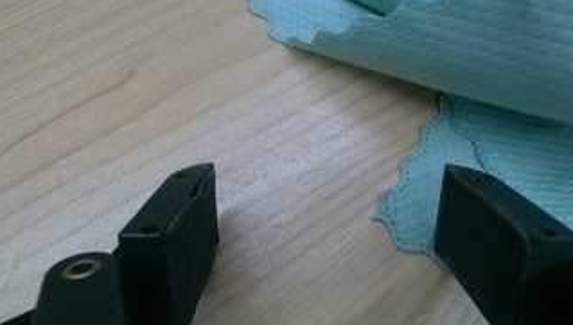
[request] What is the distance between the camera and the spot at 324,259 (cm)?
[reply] 10.5 centimetres.
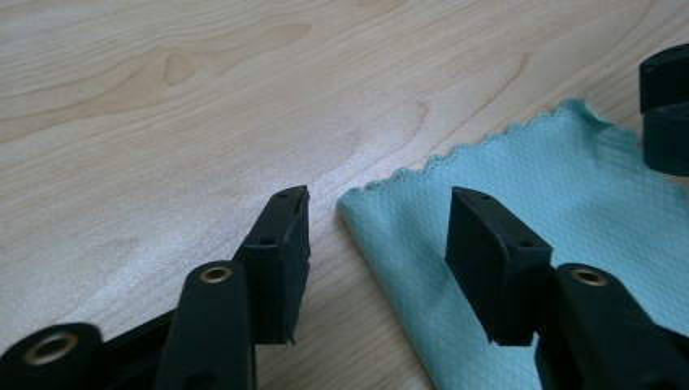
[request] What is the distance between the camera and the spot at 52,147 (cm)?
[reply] 11.6 centimetres.
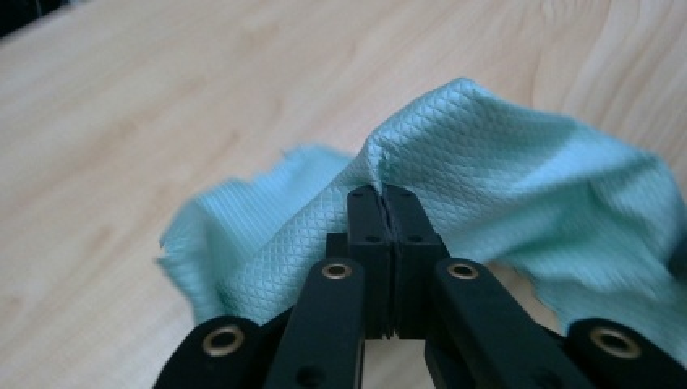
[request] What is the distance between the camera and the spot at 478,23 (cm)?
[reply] 23.0 centimetres.
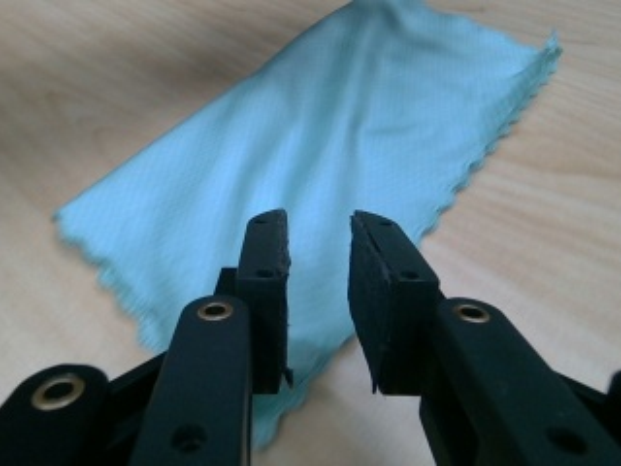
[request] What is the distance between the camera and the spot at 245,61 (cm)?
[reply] 23.3 centimetres.
